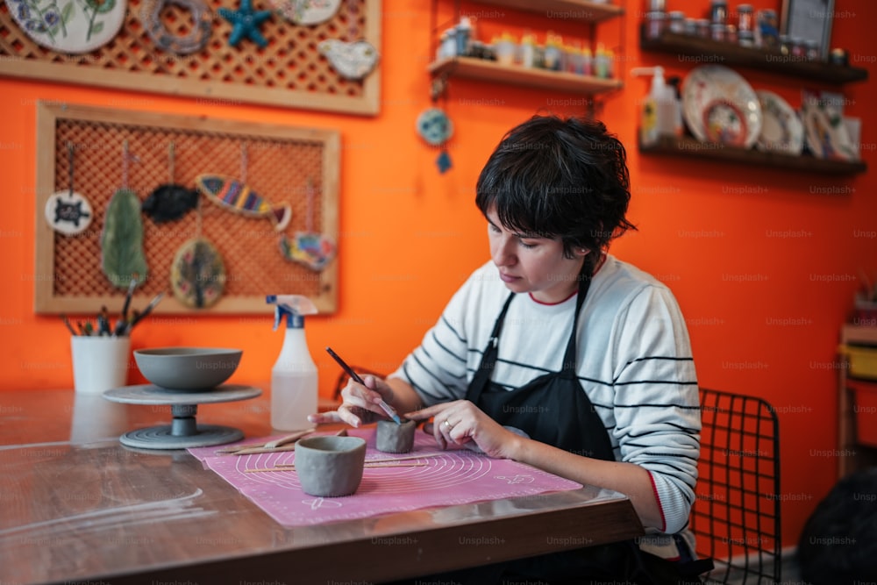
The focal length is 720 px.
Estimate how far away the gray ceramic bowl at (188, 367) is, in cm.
150.3
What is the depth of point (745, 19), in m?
3.13
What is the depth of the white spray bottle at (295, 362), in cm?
177.7
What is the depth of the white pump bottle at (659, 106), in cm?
295.1
